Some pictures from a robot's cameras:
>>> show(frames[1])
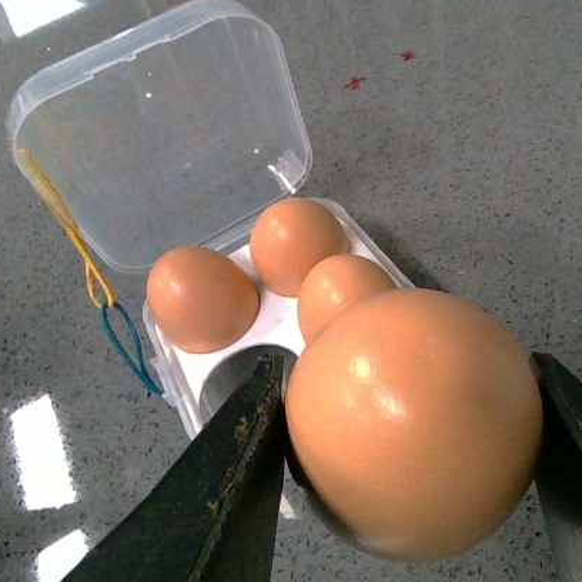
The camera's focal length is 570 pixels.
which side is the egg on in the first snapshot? Right
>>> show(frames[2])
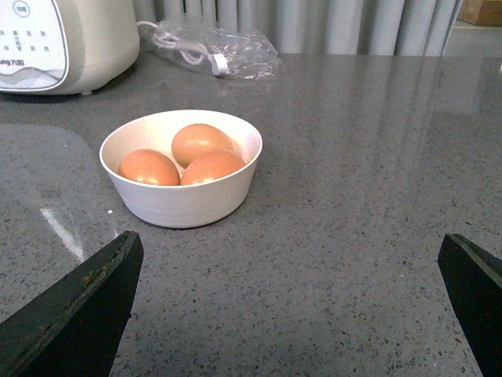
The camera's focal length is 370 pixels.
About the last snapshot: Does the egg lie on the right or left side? Left
